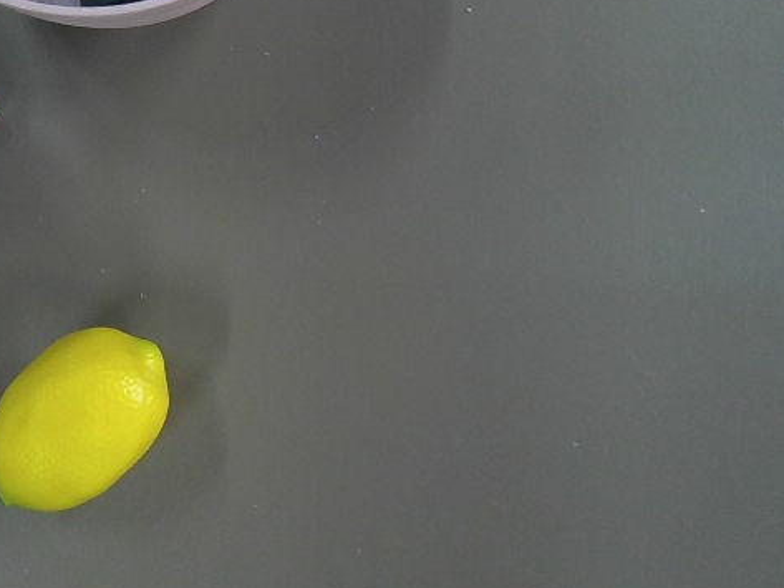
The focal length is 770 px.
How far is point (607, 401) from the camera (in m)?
0.388
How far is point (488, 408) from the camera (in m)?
0.385
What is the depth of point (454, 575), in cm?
37.8
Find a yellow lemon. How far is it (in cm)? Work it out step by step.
Pixel: (85, 411)
Edges: (0, 495), (153, 343)
Size in pixels = sqrt((153 - 0)^2 + (495 - 343)^2) = 216 px
True size: about 8.8 cm
Depth = focal length * true size / size in pixels = 770 * 8.8 / 216 = 31.4 cm
